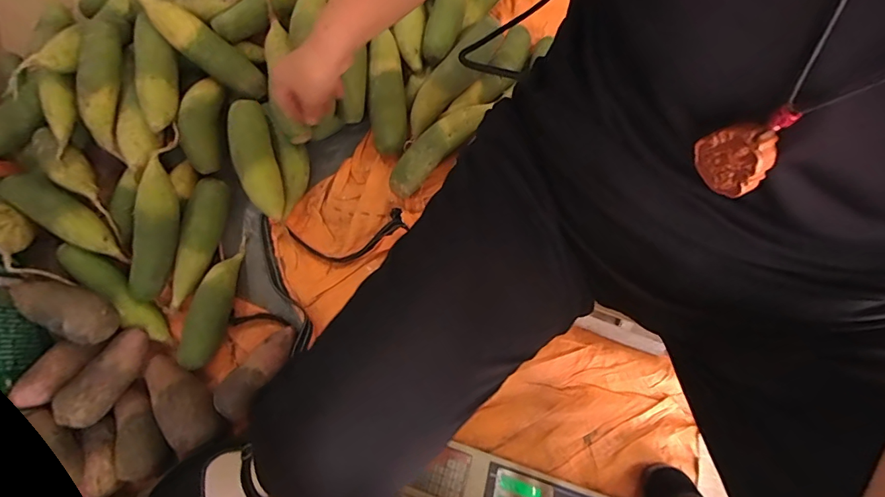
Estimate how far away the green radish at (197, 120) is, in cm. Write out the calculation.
Edge pixels: (203, 78), (202, 174)
Physical size ≈ 15.3 cm
Apparent size = sqrt((203 - 202)^2 + (174 - 78)^2) = 96 px
Focal length ≈ 440 px
Distance from the camera = focal length * physical size / apparent size = 440 * 15.3 / 96 = 70.1 cm
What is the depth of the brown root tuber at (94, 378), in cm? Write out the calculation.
Edge pixels: (58, 424), (148, 338)
Physical size ≈ 17.7 cm
Apparent size = sqrt((148 - 58)^2 + (424 - 338)^2) = 124 px
Distance from the camera = focal length * physical size / apparent size = 440 * 17.7 / 124 = 62.8 cm
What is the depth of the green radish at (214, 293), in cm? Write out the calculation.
Edge pixels: (243, 232), (209, 361)
Physical size ≈ 20.4 cm
Apparent size = sqrt((243 - 209)^2 + (361 - 232)^2) = 133 px
Distance from the camera = focal length * physical size / apparent size = 440 * 20.4 / 133 = 67.5 cm
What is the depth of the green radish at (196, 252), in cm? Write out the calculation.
Edge pixels: (215, 178), (177, 309)
Physical size ≈ 21.3 cm
Apparent size = sqrt((215 - 177)^2 + (309 - 178)^2) = 136 px
Distance from the camera = focal length * physical size / apparent size = 440 * 21.3 / 136 = 68.9 cm
